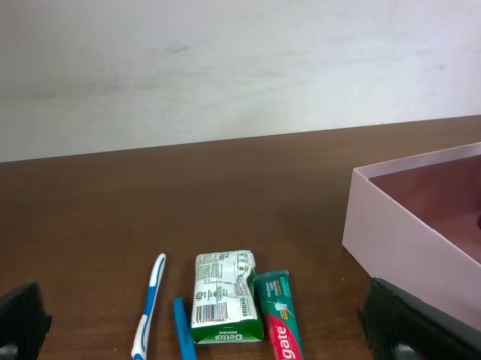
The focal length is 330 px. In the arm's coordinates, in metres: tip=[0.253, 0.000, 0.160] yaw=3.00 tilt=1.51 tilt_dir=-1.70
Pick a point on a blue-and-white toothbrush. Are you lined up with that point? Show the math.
Blue-and-white toothbrush: at (139, 347)
Spot straight below the gripper: below the image
Offset right in the image ≈ -0.068 m
Offset up in the image ≈ 0.092 m
Image right, in the arm's axes = (cos(yaw), sin(yaw)) = (cos(3.00), sin(3.00)) = (-0.990, 0.141)
Image up, in the arm's axes = (-sin(yaw), cos(yaw)) = (-0.141, -0.990)
Move = offset right × image right + offset up × image up = -0.068 × (-0.990, 0.141) + 0.092 × (-0.141, -0.990) = (0.054, -0.101) m
New position = tip + move = (0.253, 0.000) + (0.054, -0.101) = (0.307, -0.101) m
Length of the move = √(0.054² + (-0.101)²) = 0.115 m
Lined up (within 0.02 m)? 0.115 ≥ 0.02, so no
